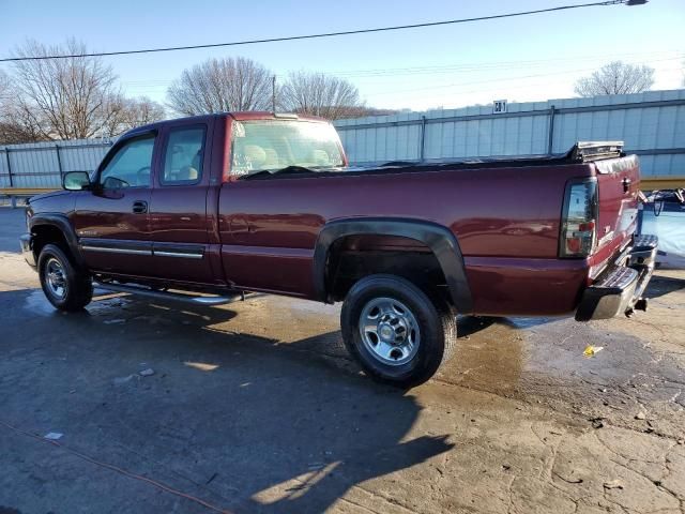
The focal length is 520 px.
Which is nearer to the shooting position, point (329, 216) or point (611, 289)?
point (611, 289)

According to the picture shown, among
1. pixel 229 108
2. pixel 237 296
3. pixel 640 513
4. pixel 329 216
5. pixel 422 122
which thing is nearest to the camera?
pixel 640 513

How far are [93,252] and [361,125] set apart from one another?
1297cm

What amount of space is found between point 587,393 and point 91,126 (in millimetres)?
51109

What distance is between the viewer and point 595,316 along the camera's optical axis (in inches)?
124

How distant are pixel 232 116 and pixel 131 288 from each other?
7.28 ft

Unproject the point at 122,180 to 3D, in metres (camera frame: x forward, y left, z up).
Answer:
(5.42, 2.28, 0.79)

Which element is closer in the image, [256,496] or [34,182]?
[256,496]

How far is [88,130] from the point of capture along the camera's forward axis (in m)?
46.6

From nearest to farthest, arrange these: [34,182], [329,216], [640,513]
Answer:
[640,513], [329,216], [34,182]

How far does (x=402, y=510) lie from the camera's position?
2.52 m

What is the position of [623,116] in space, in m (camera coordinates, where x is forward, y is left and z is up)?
(13.16, -7.06, 3.54)

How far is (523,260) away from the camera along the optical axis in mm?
3170

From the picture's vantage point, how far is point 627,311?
11.8ft

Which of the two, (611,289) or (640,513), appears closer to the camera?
(640,513)

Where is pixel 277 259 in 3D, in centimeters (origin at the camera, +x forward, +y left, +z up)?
(424, 52, -2)

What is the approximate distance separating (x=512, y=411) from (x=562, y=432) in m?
0.36

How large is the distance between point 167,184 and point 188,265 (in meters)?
0.78

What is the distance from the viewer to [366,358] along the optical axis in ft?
13.0

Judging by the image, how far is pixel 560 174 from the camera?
3.00 m

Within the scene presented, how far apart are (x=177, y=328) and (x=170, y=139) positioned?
6.46 feet

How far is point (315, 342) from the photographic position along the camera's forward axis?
4.99 m

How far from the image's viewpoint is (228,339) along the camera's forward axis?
5141 mm
